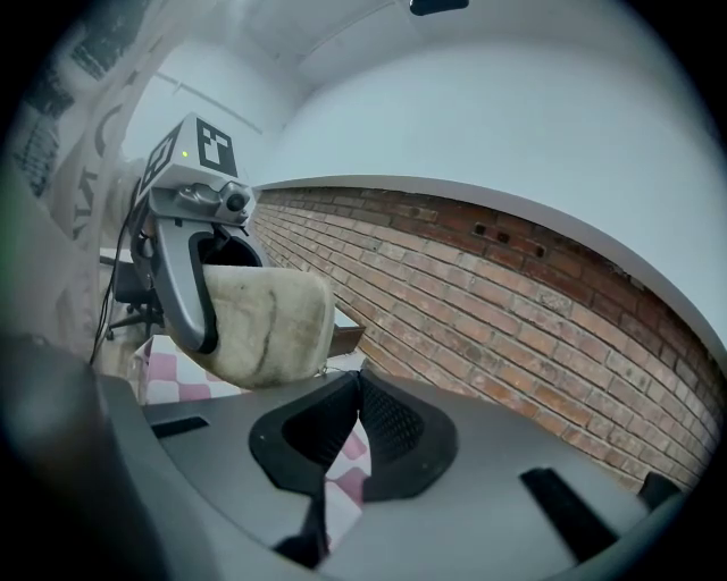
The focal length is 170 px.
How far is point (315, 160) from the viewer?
2.806 feet

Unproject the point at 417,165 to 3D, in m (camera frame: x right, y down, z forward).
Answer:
(0.169, -0.402, 0.472)

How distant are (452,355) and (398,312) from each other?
0.22m

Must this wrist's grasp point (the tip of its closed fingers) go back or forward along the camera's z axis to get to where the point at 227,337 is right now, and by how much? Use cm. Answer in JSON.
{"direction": "back", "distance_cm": 2.4}

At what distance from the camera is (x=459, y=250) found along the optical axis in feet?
1.63

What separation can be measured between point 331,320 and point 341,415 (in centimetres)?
5.3

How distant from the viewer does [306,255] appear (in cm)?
92.5

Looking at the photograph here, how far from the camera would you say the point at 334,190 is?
908mm

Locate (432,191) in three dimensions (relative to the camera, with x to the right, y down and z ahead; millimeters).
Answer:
(223, -327, 506)

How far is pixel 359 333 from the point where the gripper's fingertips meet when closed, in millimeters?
398

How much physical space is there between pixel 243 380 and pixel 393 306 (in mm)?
537

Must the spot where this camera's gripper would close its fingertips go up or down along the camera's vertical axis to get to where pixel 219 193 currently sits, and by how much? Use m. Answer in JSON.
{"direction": "up", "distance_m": 0.141}

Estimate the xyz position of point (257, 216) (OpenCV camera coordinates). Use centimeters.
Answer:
(-118.4, -80.6, 162.6)

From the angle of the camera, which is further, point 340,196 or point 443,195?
point 340,196

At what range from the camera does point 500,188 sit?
12.92 inches

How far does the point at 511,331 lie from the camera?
1.241 feet

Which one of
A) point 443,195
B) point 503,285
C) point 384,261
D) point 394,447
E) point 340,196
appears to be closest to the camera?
point 394,447

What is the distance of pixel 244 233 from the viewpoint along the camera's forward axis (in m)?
0.16

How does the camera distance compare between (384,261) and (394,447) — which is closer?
(394,447)

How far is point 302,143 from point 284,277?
1.55m

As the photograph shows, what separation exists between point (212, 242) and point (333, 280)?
648 millimetres

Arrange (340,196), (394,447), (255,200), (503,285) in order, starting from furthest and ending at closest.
(255,200) → (340,196) → (503,285) → (394,447)

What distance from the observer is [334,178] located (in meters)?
0.75

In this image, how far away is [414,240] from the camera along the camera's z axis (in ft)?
1.94

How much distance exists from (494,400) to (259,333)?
0.57 meters

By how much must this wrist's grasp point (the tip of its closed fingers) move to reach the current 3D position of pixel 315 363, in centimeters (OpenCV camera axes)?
(-2.1, -1.2, -1.7)

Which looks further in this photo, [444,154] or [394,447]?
[444,154]
